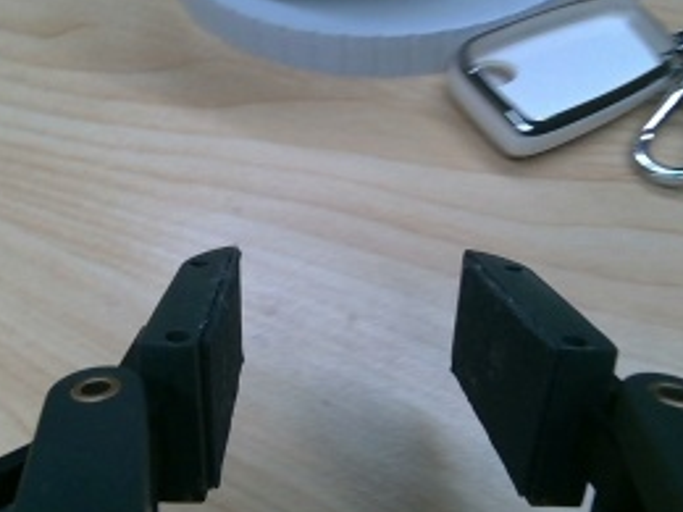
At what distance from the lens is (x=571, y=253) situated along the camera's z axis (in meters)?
0.149

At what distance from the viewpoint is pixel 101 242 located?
15.3 cm

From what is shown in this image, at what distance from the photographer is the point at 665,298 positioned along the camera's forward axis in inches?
5.57

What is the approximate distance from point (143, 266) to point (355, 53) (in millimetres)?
93

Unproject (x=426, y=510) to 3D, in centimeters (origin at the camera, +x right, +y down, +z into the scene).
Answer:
(1.7, 5.2, 11.6)

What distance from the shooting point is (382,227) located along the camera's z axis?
154 millimetres

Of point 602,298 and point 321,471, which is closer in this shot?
point 321,471

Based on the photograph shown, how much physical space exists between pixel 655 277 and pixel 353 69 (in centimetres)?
10.6

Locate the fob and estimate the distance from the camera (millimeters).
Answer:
[566, 72], 171 millimeters

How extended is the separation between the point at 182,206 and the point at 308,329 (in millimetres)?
53

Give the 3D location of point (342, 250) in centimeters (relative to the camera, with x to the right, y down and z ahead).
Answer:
(0.0, -0.1, 15.1)

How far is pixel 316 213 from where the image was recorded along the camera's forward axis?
0.516 ft

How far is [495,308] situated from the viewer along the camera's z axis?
0.089m

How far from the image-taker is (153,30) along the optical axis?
0.205 meters

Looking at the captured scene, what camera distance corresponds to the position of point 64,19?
210 mm

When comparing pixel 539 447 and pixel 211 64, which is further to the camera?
pixel 211 64

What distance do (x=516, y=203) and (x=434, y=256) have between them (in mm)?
28

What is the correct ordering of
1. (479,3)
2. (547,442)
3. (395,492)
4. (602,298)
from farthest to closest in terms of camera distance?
(479,3) > (602,298) > (395,492) > (547,442)
